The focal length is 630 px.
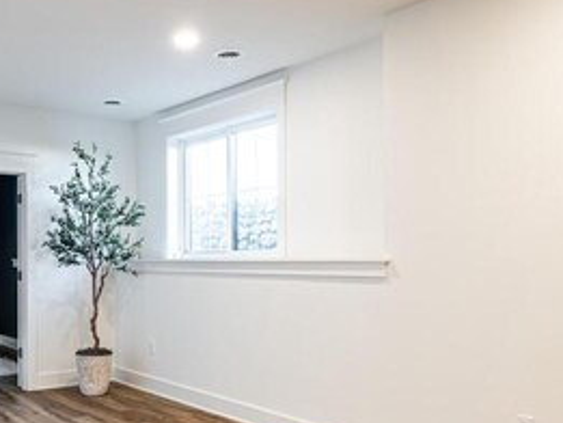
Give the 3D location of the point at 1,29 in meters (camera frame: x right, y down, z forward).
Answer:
(-1.61, -1.04, 3.44)

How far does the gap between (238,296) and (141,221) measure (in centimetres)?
164

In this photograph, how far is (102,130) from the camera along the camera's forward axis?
5.75 meters

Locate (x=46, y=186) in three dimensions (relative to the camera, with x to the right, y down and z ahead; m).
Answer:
(-2.12, -0.22, 5.36)

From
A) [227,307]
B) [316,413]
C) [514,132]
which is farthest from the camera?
[227,307]

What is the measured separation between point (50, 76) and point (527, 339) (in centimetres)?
346

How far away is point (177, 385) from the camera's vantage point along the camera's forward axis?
5.00 m

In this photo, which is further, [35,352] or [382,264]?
[35,352]

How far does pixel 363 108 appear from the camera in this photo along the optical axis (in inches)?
159

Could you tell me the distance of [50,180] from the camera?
539cm

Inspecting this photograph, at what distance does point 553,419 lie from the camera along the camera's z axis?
291 centimetres

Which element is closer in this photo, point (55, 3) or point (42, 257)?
point (55, 3)

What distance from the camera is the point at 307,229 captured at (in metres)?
4.31

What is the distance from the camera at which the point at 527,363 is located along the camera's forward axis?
300cm

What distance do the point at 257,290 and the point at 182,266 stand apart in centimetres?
92

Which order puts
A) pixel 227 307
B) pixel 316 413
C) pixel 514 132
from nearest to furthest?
1. pixel 514 132
2. pixel 316 413
3. pixel 227 307

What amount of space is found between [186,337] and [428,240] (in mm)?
2367

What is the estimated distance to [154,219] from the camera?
5648 mm

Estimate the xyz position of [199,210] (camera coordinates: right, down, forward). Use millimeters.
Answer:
(-737, 0, 5363)

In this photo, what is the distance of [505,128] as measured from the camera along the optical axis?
3157 mm

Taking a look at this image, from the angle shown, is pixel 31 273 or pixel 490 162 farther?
pixel 31 273

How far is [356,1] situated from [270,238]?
6.12ft

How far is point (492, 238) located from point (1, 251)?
6.51m
